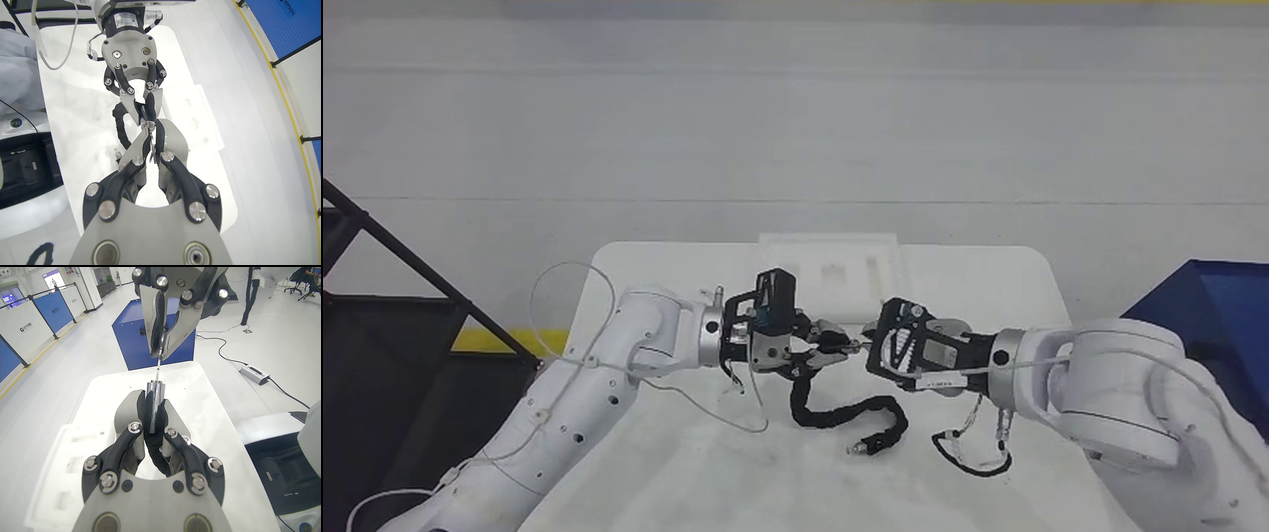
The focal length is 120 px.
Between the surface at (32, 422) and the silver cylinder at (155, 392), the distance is 2.0 m.
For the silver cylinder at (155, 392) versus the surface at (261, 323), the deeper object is the surface at (261, 323).
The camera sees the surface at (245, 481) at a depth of 0.3 m.
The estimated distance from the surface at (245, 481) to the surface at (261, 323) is 3.1 m.
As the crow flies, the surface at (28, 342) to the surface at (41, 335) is 0.5 m.
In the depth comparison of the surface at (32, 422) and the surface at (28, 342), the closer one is the surface at (32, 422).
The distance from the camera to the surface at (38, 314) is 2.7 m.
